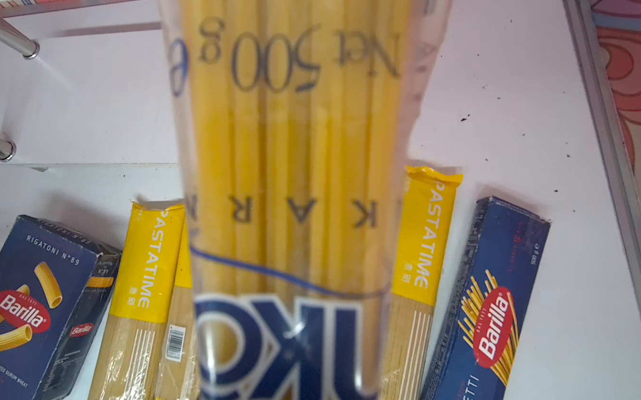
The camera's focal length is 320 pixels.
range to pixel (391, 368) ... 40.1 cm
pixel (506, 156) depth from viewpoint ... 46.4 cm
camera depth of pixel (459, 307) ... 40.3 cm
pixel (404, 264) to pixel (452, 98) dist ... 23.5 cm
